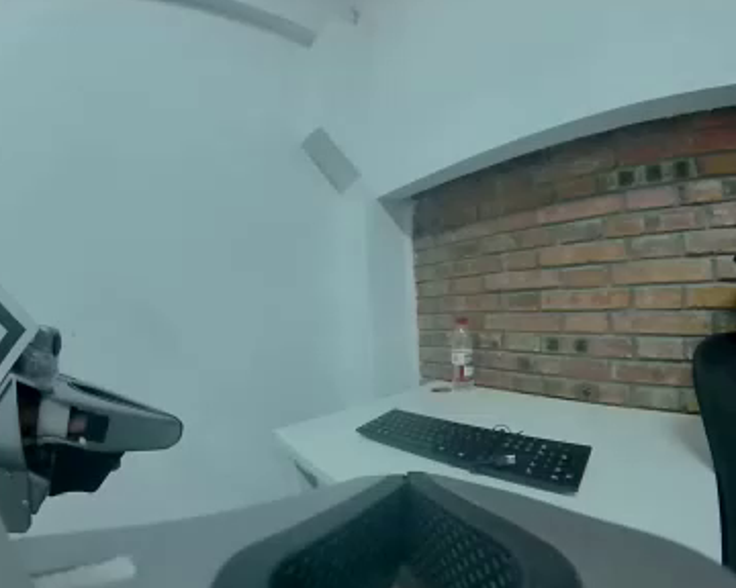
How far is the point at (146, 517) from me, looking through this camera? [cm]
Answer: 67.0 centimetres
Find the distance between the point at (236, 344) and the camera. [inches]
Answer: 35.3 inches
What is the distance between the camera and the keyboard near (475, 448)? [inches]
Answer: 18.0 inches
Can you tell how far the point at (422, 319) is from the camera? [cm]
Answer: 110.7 centimetres
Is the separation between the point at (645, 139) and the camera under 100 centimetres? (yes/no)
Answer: yes
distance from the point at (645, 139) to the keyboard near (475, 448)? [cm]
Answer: 78.9 centimetres
